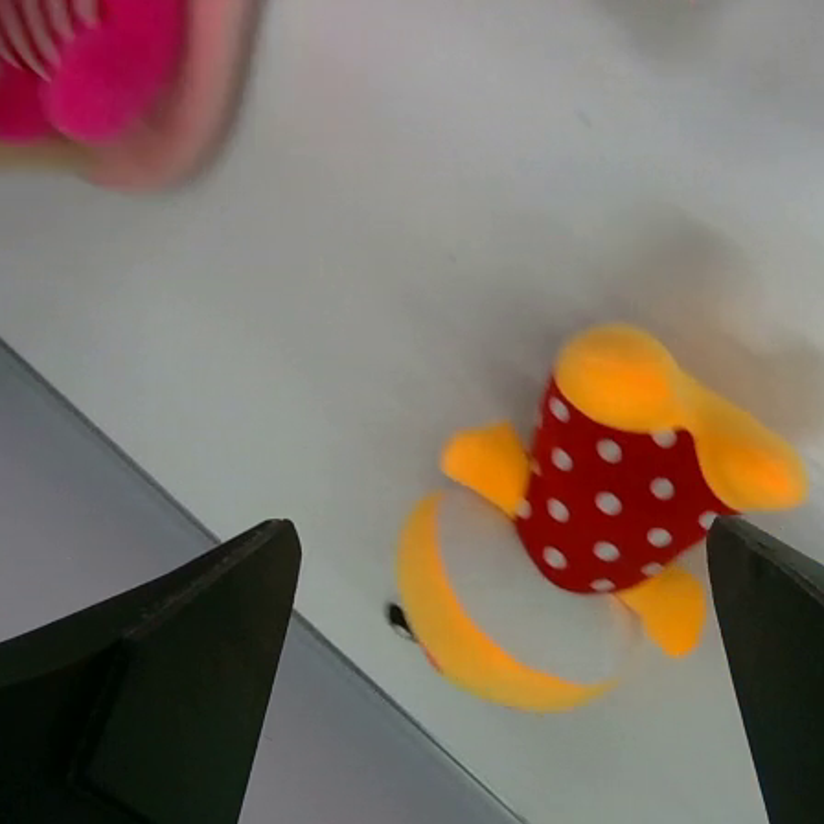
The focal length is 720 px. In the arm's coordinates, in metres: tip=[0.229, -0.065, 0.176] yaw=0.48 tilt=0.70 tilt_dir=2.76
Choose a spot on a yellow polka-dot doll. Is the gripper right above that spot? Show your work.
Yellow polka-dot doll: at (606, 503)
Going straight down, the gripper lands at: (663, 397)
Gap right in the picture: about -0.019 m
Gap up in the picture: about -0.042 m
Picture right, in the arm's axes = (cos(yaw), sin(yaw)) = (cos(0.48), sin(0.48)) = (0.887, 0.462)
Picture up, in the arm's axes = (-sin(yaw), cos(yaw)) = (-0.462, 0.887)
Move = gap right * picture right + gap up * picture up = -0.019 * (0.887, 0.462) + (-0.042) * (-0.462, 0.887) = (0.003, -0.046) m
New position = tip + move = (0.229, -0.065) + (0.003, -0.046) = (0.232, -0.111) m
Distance to move = sqrt(0.003^2 + (-0.046)^2) = 0.046 m
Lined up (within 0.02 m)? 0.046 >= 0.02, so no
